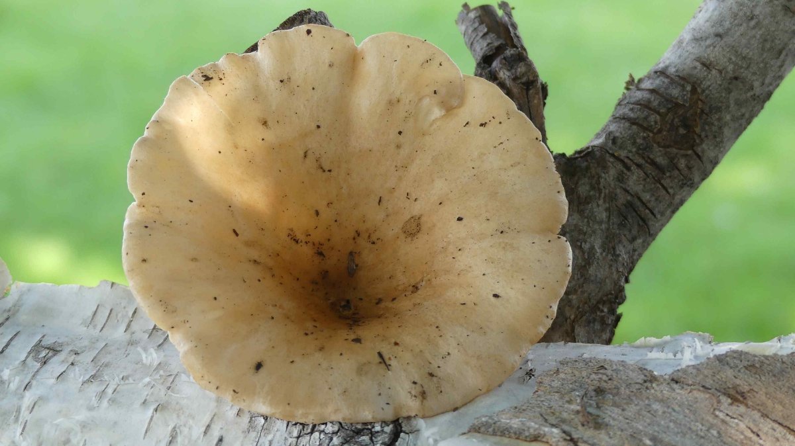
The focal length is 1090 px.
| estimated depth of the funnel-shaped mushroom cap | 25.1cm |
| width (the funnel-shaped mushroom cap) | 9.8cm |
